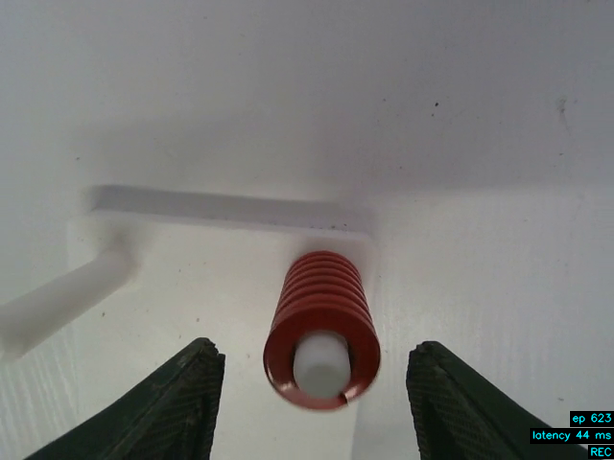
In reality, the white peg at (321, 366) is 14 millimeters wide.
